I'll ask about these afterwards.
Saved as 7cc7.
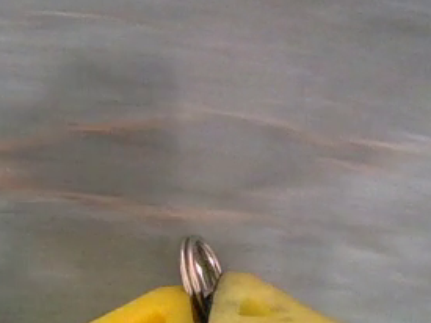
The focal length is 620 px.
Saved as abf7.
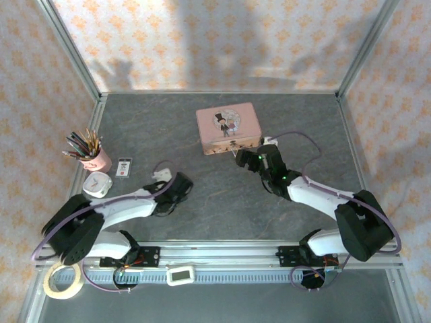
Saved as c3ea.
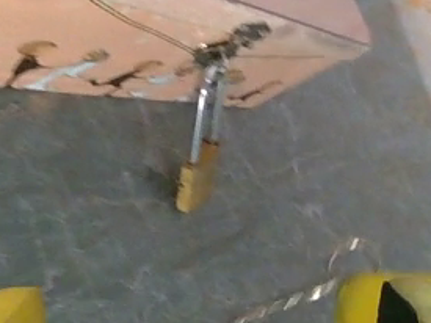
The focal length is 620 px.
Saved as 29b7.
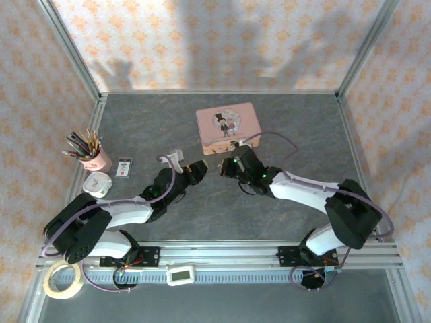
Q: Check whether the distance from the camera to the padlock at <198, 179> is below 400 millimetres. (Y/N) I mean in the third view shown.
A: Y
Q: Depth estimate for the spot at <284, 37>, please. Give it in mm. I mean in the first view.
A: 107 millimetres
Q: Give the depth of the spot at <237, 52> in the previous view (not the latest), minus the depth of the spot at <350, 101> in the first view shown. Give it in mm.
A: 166 millimetres
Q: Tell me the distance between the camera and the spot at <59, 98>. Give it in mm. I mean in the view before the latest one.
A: 262 millimetres
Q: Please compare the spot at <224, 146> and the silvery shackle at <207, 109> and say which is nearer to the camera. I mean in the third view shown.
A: the silvery shackle at <207, 109>
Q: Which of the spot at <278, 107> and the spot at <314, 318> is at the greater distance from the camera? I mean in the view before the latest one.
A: the spot at <278, 107>
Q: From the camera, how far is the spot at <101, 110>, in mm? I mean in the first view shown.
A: 101 millimetres
